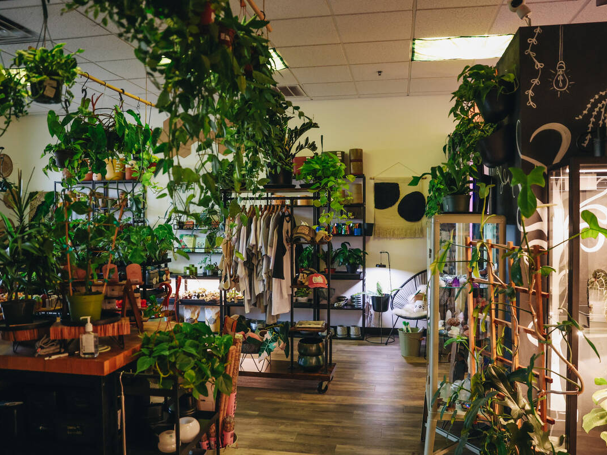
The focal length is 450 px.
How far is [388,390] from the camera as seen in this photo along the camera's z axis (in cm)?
409

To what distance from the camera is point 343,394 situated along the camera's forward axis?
4.02 m

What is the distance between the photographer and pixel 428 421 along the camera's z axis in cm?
261

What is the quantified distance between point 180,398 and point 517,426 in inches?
69.8

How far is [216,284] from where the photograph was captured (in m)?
6.44

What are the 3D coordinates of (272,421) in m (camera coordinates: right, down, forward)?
(-0.24, 1.50, 3.44)

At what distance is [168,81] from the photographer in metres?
1.07

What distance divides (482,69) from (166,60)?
399 centimetres

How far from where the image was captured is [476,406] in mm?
1877

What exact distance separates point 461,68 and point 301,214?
9.16 feet

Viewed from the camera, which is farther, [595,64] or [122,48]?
[122,48]

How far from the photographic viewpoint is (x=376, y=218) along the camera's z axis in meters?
6.19

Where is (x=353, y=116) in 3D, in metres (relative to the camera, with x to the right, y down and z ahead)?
(0.70, -1.55, 6.22)

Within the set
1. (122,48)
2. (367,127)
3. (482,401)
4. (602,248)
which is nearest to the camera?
(482,401)

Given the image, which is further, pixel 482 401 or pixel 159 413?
pixel 159 413

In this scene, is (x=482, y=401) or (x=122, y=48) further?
(x=122, y=48)

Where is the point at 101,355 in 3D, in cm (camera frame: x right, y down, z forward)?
(-95, 61, 210)

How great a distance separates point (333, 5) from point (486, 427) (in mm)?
3145

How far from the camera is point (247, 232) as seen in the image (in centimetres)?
456

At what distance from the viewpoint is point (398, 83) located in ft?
18.0

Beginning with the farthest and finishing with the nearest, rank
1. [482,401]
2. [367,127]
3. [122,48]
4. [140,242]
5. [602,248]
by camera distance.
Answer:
[367,127] > [122,48] > [140,242] > [602,248] > [482,401]

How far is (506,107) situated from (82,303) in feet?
8.31

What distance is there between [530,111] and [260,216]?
9.02 ft
